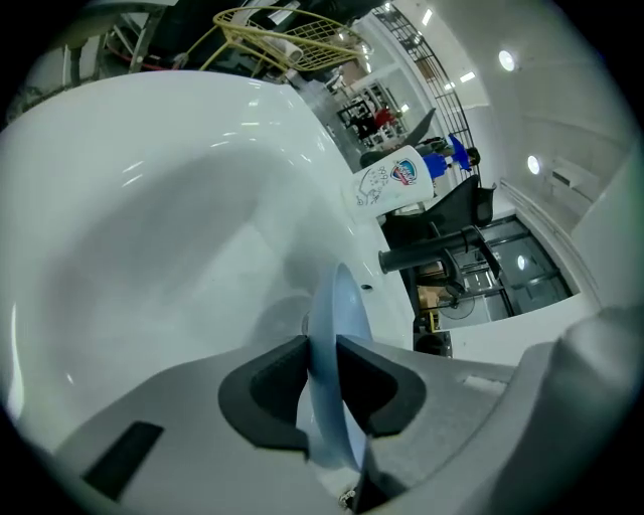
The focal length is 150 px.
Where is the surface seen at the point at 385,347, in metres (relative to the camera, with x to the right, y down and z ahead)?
(0.037, 0.049, 0.075)

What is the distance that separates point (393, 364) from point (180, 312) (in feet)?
0.485

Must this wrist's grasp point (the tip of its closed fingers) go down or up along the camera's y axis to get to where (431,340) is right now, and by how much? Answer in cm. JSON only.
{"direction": "down", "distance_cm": 127.9}

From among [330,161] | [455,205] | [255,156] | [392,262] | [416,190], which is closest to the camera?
[255,156]

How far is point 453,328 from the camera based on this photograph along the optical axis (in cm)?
243.6

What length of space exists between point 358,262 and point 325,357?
170 mm

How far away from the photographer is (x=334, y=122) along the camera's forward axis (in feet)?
6.906

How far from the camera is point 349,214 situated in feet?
0.685

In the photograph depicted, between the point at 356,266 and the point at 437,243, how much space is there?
144 millimetres

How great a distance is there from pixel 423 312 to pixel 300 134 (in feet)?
11.625

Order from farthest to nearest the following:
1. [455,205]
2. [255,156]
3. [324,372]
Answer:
1. [455,205]
2. [255,156]
3. [324,372]

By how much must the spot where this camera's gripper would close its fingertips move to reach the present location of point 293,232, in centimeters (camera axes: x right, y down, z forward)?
(-3.8, -8.5, 6.2)

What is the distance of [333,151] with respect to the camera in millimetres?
209

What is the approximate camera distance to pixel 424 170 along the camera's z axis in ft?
0.471

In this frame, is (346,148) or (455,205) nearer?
(455,205)

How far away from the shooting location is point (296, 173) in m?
0.157

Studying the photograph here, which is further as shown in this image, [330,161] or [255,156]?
[330,161]

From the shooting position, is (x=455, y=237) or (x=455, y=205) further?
(x=455, y=205)

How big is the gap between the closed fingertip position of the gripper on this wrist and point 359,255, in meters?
0.150

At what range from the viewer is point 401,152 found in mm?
155

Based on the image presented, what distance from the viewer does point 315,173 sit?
0.573ft

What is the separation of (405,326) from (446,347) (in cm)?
260.8

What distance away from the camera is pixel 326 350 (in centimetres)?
8.6

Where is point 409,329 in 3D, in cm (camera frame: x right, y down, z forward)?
(28.0, 21.7, 41.2)

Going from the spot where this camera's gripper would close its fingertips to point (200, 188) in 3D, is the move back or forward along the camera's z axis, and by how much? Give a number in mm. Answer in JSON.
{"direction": "back", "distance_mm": 26}

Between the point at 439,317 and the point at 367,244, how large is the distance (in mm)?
3947

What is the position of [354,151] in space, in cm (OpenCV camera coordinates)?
(66.7, -206.7, 248.3)
